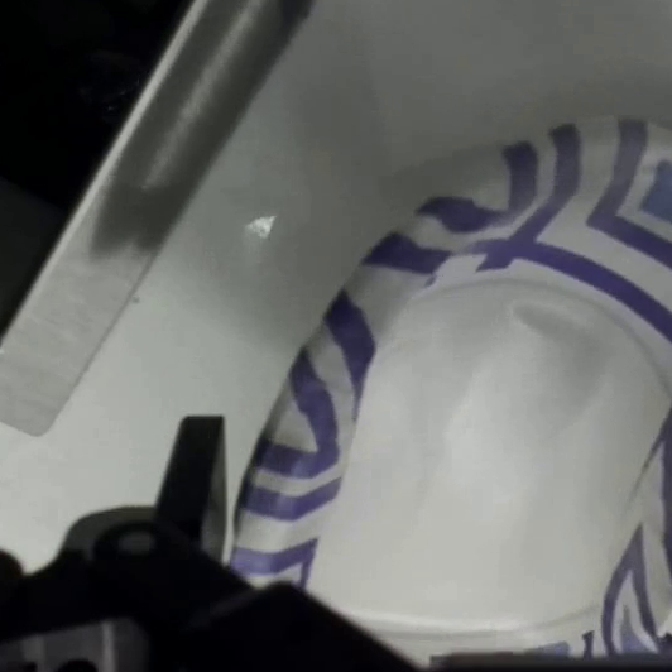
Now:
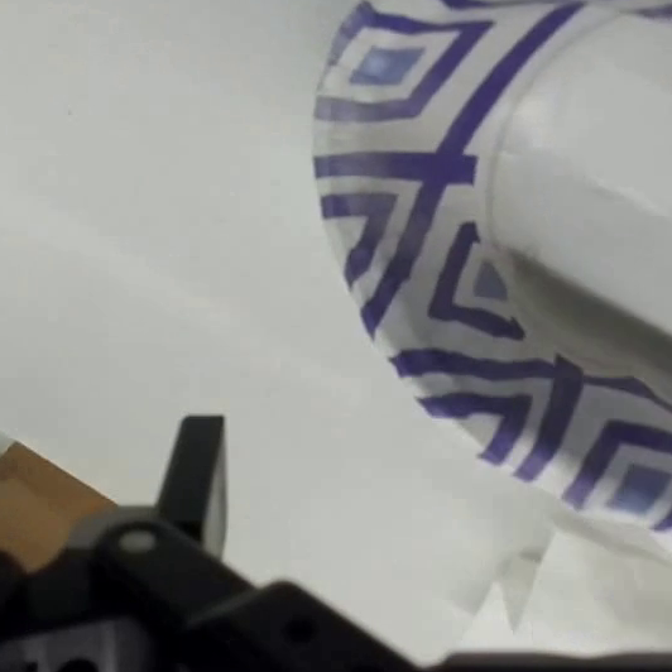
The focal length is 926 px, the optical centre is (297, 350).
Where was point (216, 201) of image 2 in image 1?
hidden
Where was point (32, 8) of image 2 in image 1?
[23, 487]
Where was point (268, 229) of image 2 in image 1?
out of view
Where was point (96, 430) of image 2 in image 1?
out of view
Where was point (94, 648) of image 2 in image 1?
on the gripper
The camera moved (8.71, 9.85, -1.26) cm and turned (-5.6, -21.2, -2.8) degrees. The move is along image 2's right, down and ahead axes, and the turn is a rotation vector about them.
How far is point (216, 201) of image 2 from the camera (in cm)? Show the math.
Same point in image 1: hidden, so can't triangulate
Depth ~ 25.6 cm
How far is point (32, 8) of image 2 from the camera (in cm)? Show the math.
Same point in image 1: (23, 487)
Lens distortion: small
Corrected for the turn = (23, 487) rotated by (5.6, 21.2, 2.8) degrees = (371, 386)
Parallax in y = 386 - 8 = 378 px
Pixels from centre = 386 - 350 = 36 px
Depth = (focal length * move down - pixels from centre * move ahead) / parallax = (926 * 9.85 - 36 * (-1.26)) / 378 = (9121.1 - (-45.36)) / 378 = 9166.46 / 378 = 24.2 cm
